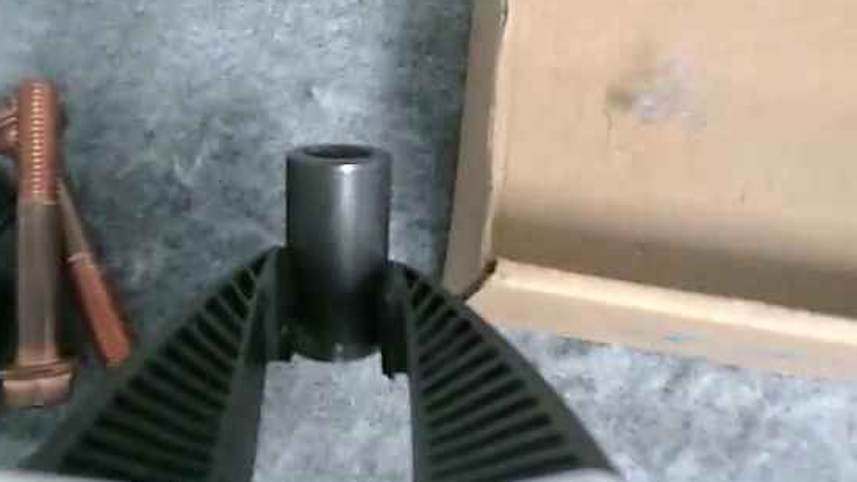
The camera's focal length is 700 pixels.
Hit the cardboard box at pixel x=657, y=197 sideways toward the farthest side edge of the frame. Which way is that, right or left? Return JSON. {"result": "left"}
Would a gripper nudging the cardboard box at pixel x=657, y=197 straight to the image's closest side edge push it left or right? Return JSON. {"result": "right"}
